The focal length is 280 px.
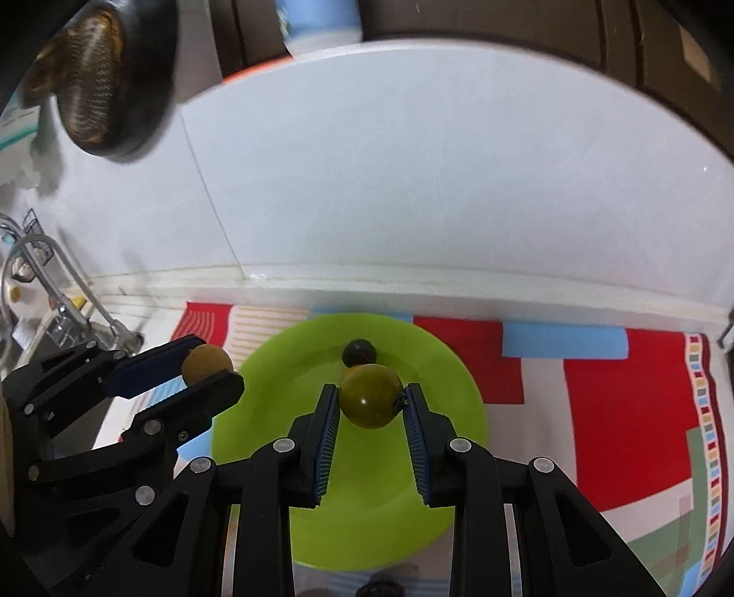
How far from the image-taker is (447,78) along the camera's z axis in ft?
0.409

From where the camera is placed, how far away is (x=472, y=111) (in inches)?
5.45

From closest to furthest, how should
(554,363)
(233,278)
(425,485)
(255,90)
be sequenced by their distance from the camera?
(425,485) → (255,90) → (554,363) → (233,278)

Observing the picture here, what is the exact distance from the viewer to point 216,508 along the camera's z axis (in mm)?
54

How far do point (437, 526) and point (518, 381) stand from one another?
141mm

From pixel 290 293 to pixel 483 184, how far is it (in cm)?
20.7

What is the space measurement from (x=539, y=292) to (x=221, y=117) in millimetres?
312

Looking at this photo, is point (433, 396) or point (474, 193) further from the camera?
point (433, 396)

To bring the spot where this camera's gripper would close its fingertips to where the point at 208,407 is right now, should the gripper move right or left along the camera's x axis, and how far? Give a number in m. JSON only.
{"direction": "left", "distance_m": 0.066}

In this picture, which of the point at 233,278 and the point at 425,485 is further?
the point at 233,278

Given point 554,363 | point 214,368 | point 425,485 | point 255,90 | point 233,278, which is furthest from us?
point 233,278

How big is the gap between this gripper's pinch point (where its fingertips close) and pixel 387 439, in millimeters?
91

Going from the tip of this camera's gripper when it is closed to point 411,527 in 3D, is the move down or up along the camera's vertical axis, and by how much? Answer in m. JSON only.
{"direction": "down", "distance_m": 0.101}

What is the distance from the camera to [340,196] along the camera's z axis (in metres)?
0.207

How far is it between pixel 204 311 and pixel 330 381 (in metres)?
0.196

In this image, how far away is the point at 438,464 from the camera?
0.232 feet

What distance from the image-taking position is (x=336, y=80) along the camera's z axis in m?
0.136

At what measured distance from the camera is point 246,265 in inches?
11.09

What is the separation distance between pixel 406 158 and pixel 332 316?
0.515 feet

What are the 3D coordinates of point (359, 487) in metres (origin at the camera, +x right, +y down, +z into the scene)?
(-0.009, 0.124, 0.177)

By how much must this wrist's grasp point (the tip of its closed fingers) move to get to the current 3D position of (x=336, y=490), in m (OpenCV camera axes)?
(-0.027, 0.090, 0.047)

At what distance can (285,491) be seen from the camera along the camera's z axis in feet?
0.208

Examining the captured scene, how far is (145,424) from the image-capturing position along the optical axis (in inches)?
2.87

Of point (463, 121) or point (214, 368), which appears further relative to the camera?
point (463, 121)

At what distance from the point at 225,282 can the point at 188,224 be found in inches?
3.23

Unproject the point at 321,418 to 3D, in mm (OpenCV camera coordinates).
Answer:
(-17, 36, 93)

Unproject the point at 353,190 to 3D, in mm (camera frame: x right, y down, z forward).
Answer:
(-14, -96, 201)
